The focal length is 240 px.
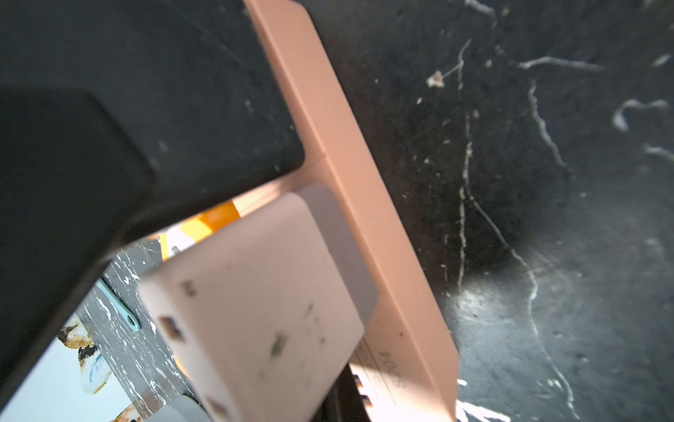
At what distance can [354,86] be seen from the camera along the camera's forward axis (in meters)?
0.07

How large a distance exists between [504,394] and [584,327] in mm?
38

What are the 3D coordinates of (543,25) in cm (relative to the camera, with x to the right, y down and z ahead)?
(4.9, -4.0, 5.3)

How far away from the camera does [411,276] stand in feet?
0.27

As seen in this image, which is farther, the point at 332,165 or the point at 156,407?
the point at 156,407

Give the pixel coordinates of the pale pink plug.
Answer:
[256,299]

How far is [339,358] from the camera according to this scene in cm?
6.1

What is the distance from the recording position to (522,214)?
0.219 ft

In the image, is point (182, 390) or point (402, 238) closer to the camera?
point (402, 238)

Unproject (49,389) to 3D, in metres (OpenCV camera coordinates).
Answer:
(-0.595, 0.351, 0.504)

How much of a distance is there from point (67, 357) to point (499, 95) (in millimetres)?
853

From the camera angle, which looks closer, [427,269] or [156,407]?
[427,269]

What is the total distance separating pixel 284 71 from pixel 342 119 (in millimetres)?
21

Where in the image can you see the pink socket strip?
[365,204]

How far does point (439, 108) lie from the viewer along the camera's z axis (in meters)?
0.07

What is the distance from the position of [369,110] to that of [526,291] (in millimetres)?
72

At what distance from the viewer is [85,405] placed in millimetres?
532

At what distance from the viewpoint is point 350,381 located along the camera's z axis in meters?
0.07

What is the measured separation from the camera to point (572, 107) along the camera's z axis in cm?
5.5
